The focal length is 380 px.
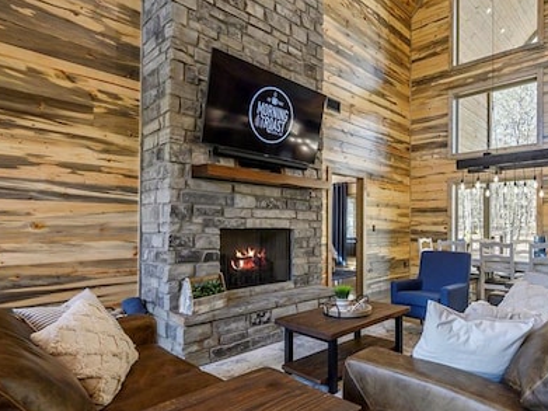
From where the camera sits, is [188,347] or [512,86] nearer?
[188,347]

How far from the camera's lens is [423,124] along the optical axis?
7070mm

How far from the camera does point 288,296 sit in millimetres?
4034

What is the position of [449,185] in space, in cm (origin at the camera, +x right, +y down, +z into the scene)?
(327, -37, 656)

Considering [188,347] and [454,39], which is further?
[454,39]

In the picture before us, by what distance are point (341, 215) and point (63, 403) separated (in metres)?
7.97

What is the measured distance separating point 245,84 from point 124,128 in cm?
121

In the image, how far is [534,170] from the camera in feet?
18.0

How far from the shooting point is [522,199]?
18.8 ft

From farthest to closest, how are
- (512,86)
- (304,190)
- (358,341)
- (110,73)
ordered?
(512,86) > (304,190) > (110,73) > (358,341)

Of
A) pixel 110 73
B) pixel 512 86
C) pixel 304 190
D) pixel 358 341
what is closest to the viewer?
pixel 358 341

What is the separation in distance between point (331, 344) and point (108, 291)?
2249 millimetres

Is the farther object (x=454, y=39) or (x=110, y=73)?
(x=454, y=39)

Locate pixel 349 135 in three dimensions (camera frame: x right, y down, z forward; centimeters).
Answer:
(125, -112, 602)

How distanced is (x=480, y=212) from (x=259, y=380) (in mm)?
6134

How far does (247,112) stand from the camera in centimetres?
392

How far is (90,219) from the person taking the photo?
3.67 meters

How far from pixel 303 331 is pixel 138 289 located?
196cm

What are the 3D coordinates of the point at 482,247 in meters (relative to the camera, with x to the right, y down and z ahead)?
(2.84, 0.57, 4.68)

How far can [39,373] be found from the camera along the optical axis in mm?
1272

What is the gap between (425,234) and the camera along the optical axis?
270 inches

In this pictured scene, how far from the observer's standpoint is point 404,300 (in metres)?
4.06

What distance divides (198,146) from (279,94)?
1082mm
